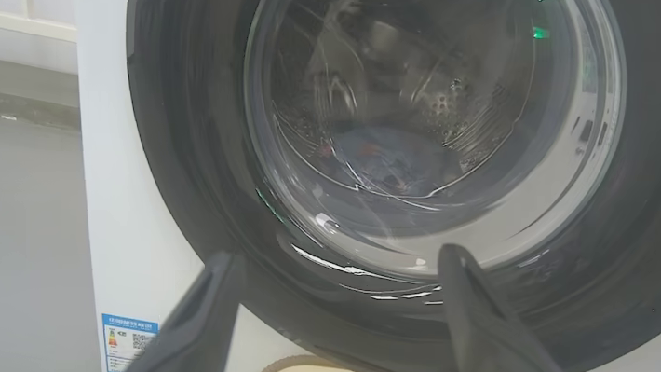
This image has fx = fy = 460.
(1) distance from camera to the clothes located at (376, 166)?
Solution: 470 millimeters
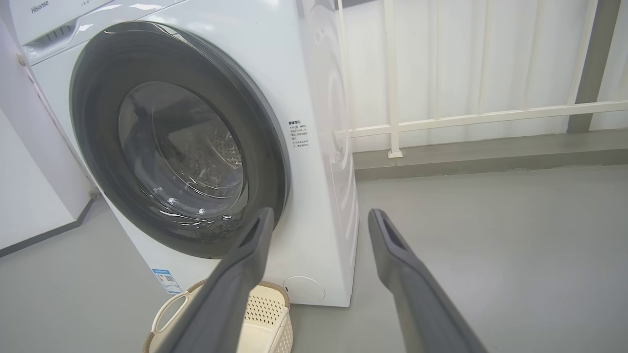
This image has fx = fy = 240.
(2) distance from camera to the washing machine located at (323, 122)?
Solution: 442 millimeters
